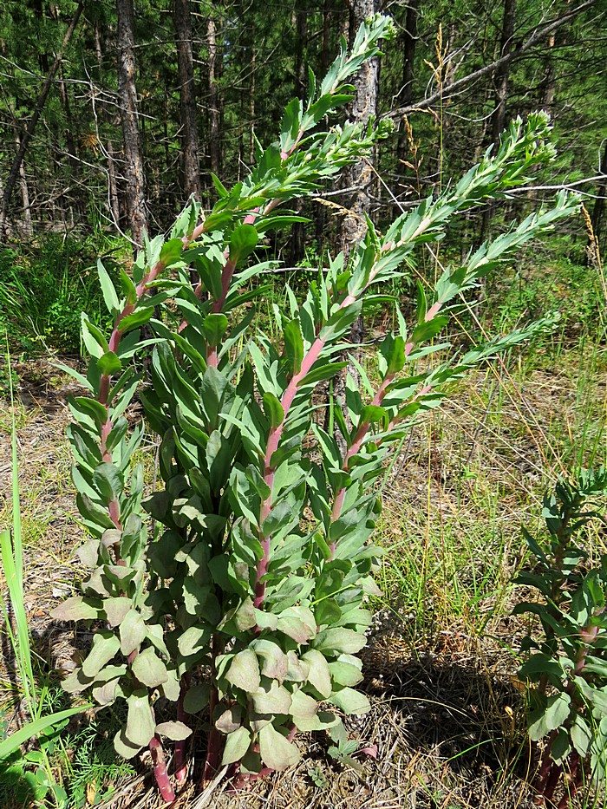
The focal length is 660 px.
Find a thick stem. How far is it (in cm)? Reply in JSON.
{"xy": [271, 467], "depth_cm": 42.7}
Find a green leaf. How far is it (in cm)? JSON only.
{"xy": [140, 719], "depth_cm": 47.6}
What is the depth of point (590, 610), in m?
0.49
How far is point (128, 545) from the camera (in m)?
0.45
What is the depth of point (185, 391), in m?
0.45
